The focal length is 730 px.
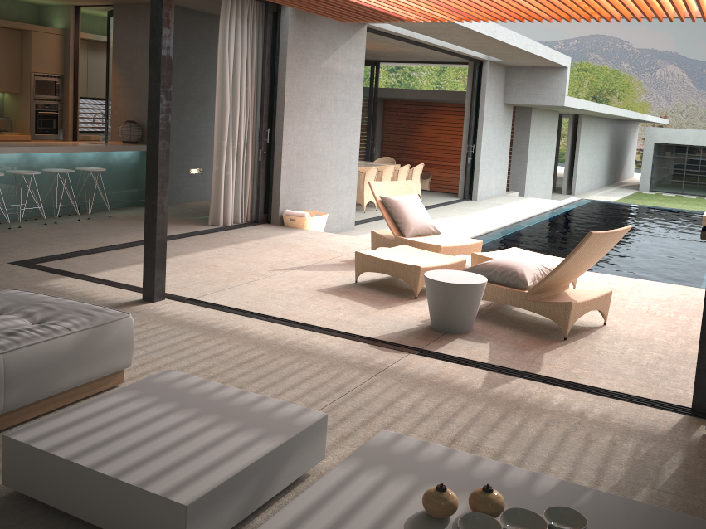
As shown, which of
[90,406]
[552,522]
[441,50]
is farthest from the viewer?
[441,50]

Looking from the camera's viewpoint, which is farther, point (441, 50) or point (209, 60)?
point (441, 50)

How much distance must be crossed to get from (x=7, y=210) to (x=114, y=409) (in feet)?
21.9

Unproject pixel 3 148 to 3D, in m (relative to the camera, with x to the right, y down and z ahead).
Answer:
(-4.06, -1.36, 8.49)

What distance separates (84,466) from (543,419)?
2329 mm

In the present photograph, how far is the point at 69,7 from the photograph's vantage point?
1119 cm

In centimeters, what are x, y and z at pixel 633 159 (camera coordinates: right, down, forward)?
(1533, -573, 3956)

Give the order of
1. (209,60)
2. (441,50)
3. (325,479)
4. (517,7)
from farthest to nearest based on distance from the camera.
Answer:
(441,50)
(209,60)
(517,7)
(325,479)

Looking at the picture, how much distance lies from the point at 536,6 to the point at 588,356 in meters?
4.05

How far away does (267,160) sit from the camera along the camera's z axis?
32.2 feet

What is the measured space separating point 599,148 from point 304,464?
1164 inches

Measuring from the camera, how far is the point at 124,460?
2.71 m

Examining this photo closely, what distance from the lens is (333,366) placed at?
14.9 feet

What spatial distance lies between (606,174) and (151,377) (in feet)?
105

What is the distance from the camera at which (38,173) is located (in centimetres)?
856

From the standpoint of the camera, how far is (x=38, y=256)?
7037 mm

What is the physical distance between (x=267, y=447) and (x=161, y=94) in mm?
3366

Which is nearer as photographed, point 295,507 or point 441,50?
point 295,507

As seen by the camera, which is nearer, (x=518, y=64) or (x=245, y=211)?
(x=245, y=211)

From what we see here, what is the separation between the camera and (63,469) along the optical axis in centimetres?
271

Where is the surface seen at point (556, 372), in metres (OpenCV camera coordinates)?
(1.29, 0.68, 4.73)

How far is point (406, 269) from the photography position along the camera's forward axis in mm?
6401

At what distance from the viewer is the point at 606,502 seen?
103 inches
